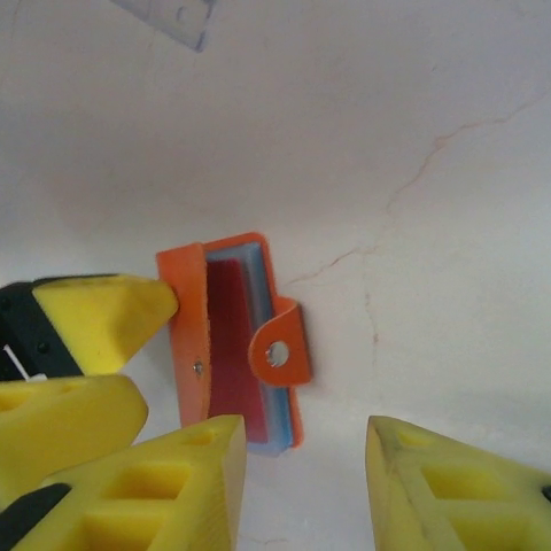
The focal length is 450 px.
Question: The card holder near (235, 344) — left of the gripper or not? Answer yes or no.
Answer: yes

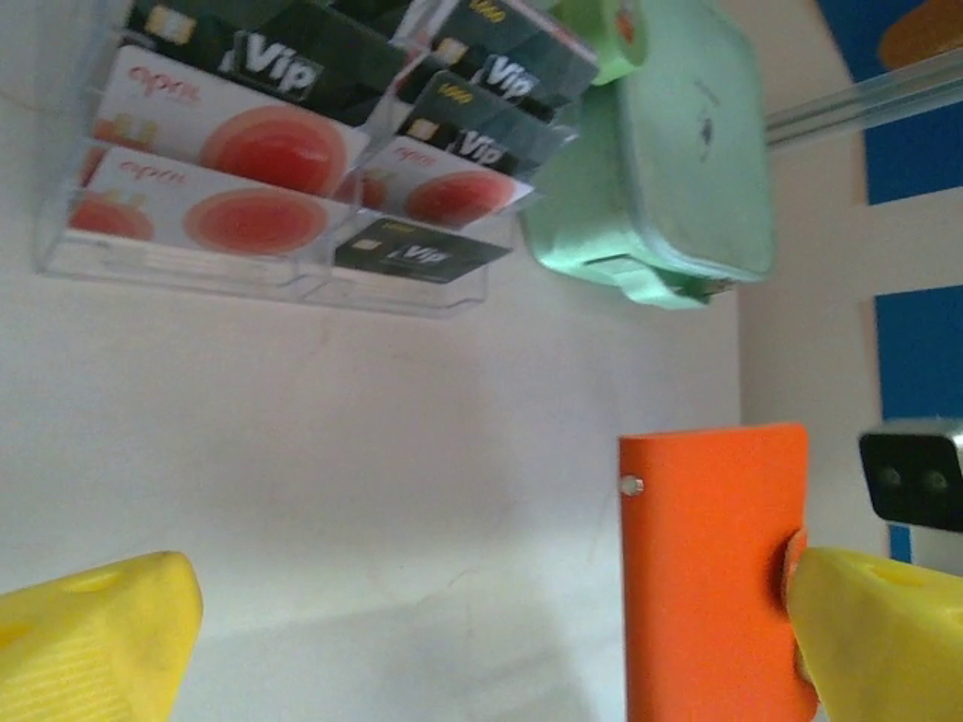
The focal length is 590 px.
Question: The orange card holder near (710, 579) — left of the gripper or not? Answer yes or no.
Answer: no

